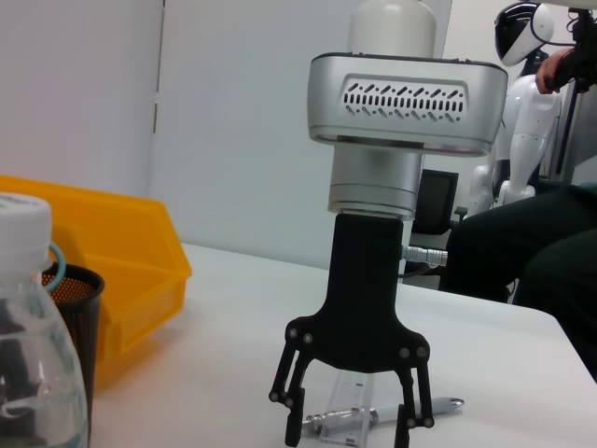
1. what depth is the surface at (118,417) at
a: 38.5 cm
b: 66.4 cm
a
2. How far back from the lens is the surface at (275,161)?
a: 82.3 cm
b: 45.6 cm
c: 148.4 cm
d: 267.6 cm
a
3. Camera distance of the surface at (94,200)?
a: 31.7 cm
b: 52.0 cm
c: 85.3 cm
b
4. Give the depth of the surface at (259,203) relative to the camera.
a: 120.2 cm
b: 40.7 cm
c: 58.4 cm
d: 83.8 cm
d
5. What is the distance between the camera and the surface at (368,296)?
a: 30.8 cm
b: 59.4 cm
a
6. Could you estimate how far the surface at (537,330) is from the camera?
a: 67.5 cm
b: 41.7 cm
a
